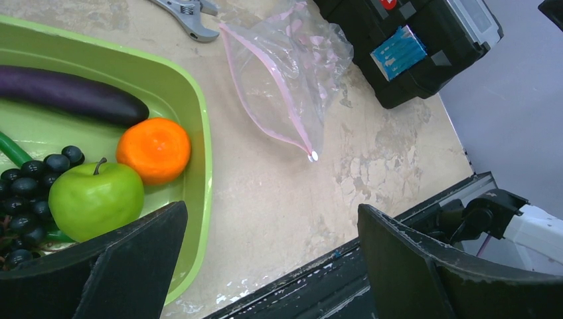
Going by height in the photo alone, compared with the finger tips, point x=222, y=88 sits higher.
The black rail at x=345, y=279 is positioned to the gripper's right.
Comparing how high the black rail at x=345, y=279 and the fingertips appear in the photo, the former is lower.
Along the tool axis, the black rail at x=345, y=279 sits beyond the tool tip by 0.084 metres.
